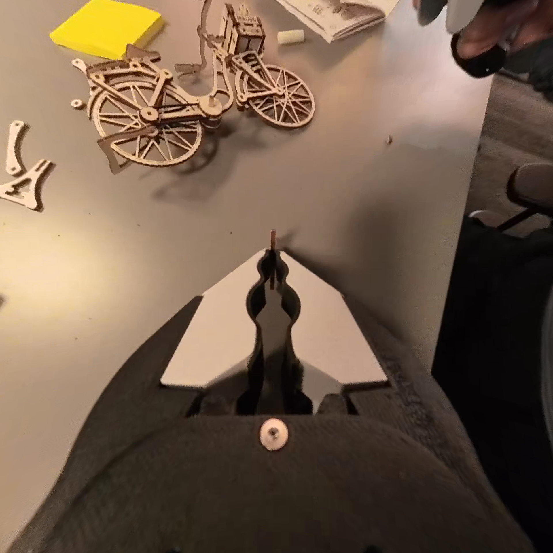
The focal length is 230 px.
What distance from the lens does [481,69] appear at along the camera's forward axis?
19.8 centimetres

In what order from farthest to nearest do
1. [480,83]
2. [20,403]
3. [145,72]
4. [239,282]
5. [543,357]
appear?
[480,83] → [543,357] → [145,72] → [20,403] → [239,282]

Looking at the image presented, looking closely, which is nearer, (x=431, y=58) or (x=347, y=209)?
(x=347, y=209)

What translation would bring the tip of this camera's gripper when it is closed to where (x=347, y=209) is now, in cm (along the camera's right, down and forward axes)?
(5.5, -3.7, 3.0)

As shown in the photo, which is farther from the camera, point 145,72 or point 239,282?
point 145,72

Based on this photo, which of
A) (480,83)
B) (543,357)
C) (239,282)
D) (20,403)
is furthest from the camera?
(480,83)

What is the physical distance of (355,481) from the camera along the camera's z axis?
1.72 inches

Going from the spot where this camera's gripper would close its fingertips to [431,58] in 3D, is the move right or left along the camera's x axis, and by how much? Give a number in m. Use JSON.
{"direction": "right", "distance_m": 0.169}

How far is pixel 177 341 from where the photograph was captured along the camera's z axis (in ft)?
0.250

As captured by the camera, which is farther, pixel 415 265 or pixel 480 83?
pixel 480 83

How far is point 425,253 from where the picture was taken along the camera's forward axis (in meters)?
0.172

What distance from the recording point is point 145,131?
0.494ft

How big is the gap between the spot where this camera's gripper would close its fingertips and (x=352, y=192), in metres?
0.089

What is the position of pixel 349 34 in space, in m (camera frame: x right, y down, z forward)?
(0.082, -0.271, 0.260)

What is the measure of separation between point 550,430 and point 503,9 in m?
0.296

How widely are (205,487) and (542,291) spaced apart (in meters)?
0.323

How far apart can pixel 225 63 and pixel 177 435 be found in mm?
257

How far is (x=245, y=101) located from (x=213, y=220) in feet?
0.339

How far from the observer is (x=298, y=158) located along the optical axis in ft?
0.645

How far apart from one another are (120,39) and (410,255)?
33.4 cm

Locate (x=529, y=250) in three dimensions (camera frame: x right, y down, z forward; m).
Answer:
(0.293, -0.030, 0.269)

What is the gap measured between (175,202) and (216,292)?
112 millimetres

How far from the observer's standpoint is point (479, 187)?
109.1cm

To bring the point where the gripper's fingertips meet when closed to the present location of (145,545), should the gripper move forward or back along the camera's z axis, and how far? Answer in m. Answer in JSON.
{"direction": "back", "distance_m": 0.115}

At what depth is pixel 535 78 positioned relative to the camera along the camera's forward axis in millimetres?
200

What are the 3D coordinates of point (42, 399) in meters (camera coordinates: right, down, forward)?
(-0.129, 0.068, 0.128)

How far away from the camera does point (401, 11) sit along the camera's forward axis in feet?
0.925
